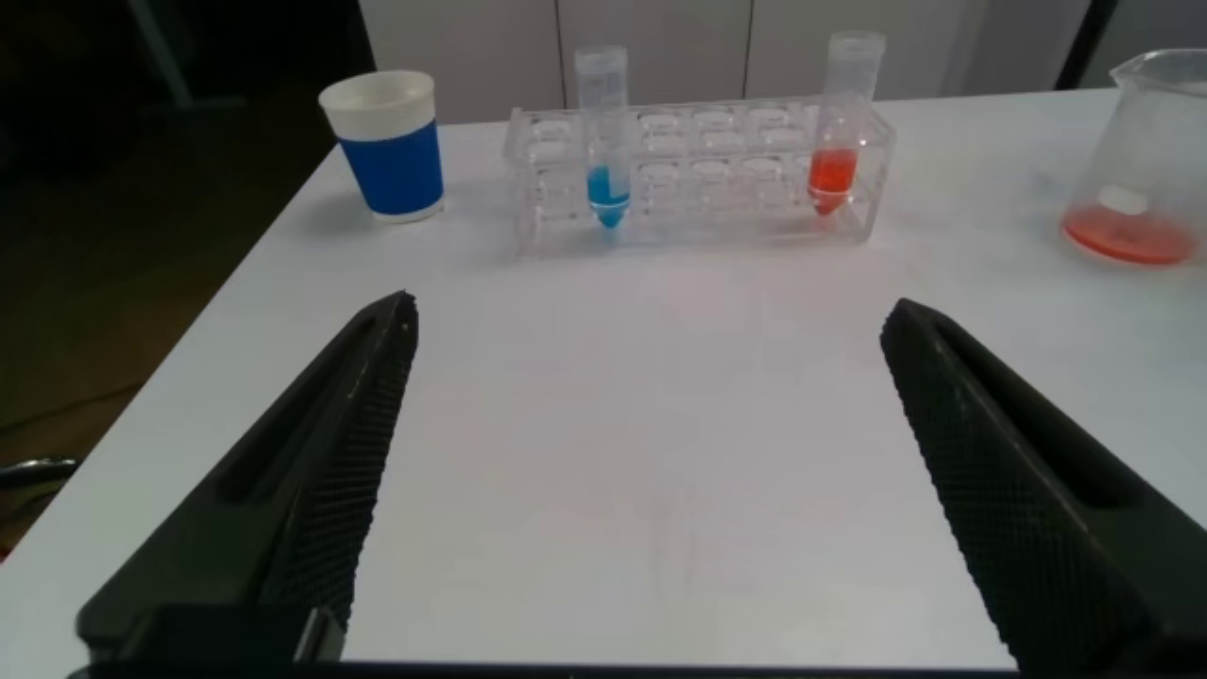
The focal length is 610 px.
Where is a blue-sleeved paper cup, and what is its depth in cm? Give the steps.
Location: (404, 168)
Opposite edges: (374, 74), (388, 221)
Apparent span = √((388 - 374)² + (221 - 74)²) = 148 px
Actual span ≈ 10.6 cm
Depth = focal length · actual span / apparent span = 610 · 10.6 / 148 = 43.7 cm
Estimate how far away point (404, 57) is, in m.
1.117
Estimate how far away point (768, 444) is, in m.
0.286
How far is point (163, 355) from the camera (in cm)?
155.6
